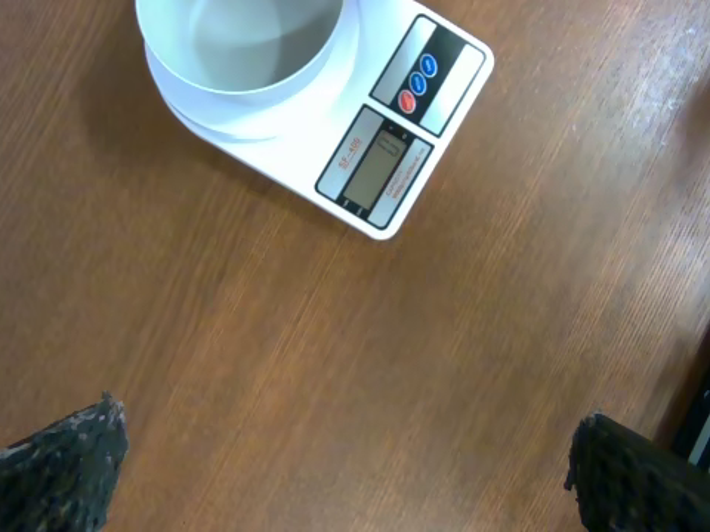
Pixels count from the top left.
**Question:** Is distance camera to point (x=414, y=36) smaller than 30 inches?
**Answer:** Yep.

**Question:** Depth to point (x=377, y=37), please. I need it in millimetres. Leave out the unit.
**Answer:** 325

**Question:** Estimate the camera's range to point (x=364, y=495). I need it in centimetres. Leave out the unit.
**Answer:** 32.4

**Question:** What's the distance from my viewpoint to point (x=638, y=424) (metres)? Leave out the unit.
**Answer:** 0.317

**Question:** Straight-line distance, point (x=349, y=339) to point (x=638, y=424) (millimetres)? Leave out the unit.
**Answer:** 201

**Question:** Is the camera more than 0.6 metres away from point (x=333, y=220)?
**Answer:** Nope.

